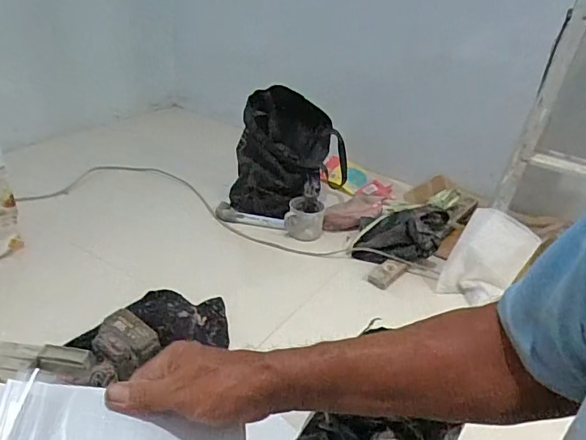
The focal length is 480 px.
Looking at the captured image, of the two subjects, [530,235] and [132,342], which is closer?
[132,342]

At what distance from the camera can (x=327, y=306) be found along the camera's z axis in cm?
118.9

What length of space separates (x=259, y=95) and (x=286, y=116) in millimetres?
95

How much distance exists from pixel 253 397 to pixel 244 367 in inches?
1.02

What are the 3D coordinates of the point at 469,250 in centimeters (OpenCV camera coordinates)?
(43.9, 7.5, 119.1)

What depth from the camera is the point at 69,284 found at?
1.21 meters

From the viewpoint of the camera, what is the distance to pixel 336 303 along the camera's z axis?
1190 millimetres

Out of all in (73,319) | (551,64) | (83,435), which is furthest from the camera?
(73,319)

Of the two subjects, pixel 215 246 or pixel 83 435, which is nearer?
pixel 83 435

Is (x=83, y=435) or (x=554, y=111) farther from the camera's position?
(x=554, y=111)

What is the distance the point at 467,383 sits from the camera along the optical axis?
0.38m

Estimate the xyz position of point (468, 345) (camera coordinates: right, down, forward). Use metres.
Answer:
(0.143, 0.102, 0.391)

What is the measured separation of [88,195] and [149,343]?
629 mm

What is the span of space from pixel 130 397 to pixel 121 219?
94.5cm

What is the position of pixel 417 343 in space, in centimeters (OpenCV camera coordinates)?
(10.5, 10.4, 40.7)

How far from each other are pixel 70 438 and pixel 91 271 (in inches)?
35.11

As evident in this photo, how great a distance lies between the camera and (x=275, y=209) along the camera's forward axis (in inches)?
56.72

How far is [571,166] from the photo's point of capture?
116.3 cm

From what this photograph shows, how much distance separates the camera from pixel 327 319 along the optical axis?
118.0cm

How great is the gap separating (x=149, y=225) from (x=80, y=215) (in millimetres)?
170

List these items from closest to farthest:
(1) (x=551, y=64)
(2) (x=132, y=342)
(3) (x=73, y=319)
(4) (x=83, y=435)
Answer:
(4) (x=83, y=435) < (2) (x=132, y=342) < (1) (x=551, y=64) < (3) (x=73, y=319)

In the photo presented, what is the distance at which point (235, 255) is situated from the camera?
51.07 inches

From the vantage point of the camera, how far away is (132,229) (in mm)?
1285
